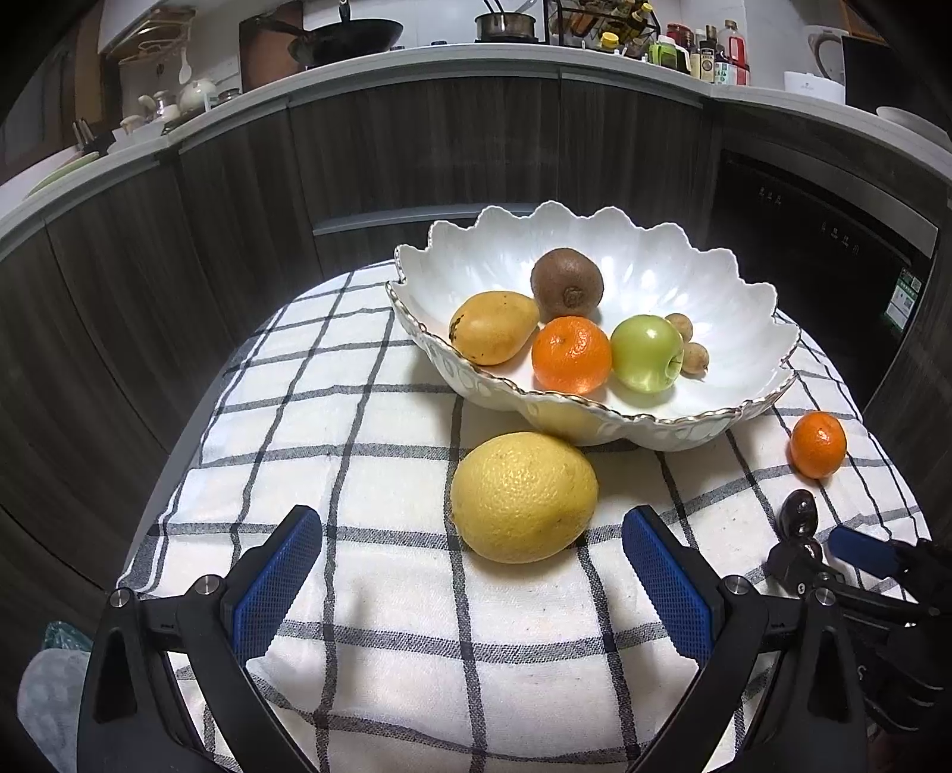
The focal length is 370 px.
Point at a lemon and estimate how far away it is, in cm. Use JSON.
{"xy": [523, 492], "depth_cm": 12.5}
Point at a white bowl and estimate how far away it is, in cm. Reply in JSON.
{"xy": [653, 272], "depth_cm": 29.8}
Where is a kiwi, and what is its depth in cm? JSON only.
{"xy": [566, 280], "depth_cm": 24.3}
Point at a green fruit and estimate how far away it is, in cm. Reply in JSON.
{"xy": [646, 342], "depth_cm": 18.8}
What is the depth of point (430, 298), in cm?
25.0
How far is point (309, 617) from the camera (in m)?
0.131
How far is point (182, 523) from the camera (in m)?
0.160
